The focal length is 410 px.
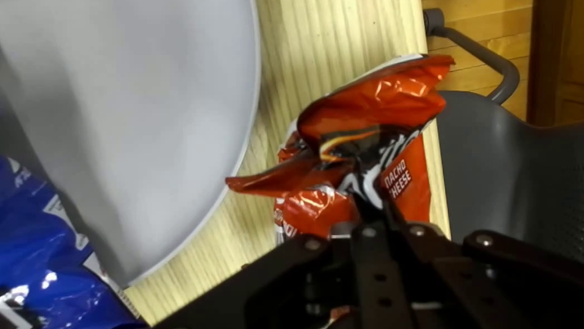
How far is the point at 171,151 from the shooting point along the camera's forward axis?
210 mm

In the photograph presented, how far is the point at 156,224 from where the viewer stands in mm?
218

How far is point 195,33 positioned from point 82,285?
0.423ft

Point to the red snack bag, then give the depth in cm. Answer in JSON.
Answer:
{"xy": [349, 142], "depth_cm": 15.5}

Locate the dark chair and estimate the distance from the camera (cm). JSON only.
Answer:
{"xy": [494, 170], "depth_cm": 59.4}

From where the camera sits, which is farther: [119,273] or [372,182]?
[119,273]

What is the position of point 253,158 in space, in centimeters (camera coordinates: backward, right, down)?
(-22.4, -2.1, -0.3)

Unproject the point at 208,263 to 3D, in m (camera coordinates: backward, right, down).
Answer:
(-0.239, -0.050, 0.058)

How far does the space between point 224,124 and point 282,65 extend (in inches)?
1.70

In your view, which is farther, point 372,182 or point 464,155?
point 464,155

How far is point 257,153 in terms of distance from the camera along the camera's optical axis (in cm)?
22.3

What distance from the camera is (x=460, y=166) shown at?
591 millimetres

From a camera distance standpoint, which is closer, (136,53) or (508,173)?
(136,53)

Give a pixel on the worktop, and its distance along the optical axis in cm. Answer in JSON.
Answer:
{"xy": [338, 19], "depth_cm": 20.8}

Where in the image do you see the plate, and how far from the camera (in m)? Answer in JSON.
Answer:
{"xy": [160, 87], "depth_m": 0.198}

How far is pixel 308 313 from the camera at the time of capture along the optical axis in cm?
11.9

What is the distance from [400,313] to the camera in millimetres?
82

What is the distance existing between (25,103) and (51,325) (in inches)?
3.96

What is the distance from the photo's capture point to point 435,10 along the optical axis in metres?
0.918

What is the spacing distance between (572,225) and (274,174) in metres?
0.475

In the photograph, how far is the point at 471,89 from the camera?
1046mm
